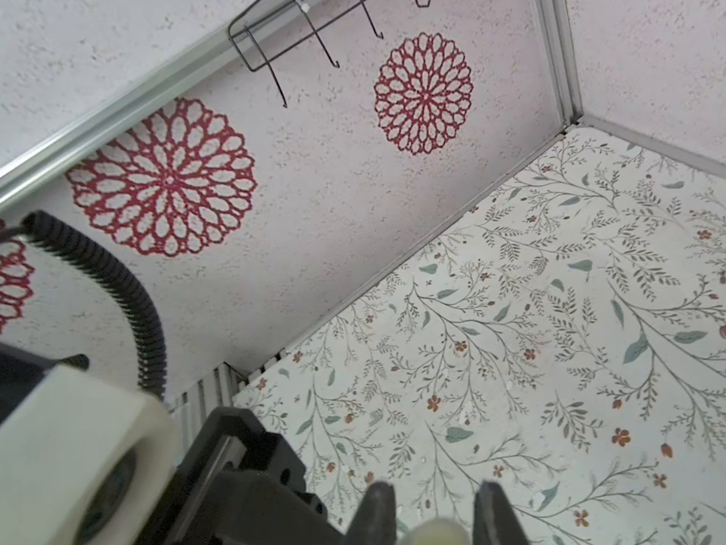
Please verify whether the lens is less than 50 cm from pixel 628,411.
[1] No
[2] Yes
2
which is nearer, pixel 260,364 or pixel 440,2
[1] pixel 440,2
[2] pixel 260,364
1
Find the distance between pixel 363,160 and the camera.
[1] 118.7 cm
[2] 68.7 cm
2
